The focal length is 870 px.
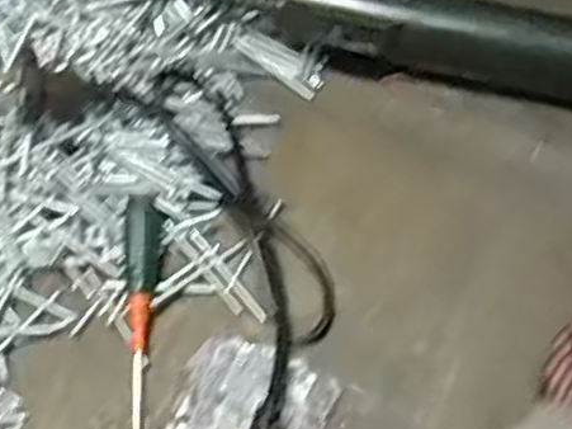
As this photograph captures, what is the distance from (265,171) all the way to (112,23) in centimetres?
11.2

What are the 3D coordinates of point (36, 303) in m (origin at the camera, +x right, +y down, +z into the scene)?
(-0.121, 0.043, 0.414)

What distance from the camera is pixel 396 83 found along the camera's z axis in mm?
475

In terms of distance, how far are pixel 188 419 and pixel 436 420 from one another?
0.12 m

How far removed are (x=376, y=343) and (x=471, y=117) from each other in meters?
0.14

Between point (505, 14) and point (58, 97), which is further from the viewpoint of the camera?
point (505, 14)

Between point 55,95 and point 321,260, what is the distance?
0.15 meters

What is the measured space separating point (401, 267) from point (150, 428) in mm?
143

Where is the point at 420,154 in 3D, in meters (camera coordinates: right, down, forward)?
(0.070, -0.031, 0.455)

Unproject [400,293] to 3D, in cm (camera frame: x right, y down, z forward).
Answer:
(5.6, 3.9, 42.4)

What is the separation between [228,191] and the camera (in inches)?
17.03

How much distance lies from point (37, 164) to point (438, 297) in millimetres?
206

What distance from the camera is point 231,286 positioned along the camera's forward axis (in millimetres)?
419

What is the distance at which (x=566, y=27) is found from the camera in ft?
1.47

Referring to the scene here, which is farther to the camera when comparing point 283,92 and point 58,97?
point 283,92

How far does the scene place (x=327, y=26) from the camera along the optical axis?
451 mm

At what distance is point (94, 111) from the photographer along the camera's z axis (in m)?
0.43

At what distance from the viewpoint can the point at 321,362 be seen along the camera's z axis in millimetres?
408

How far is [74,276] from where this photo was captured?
421 mm

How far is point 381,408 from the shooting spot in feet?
1.32
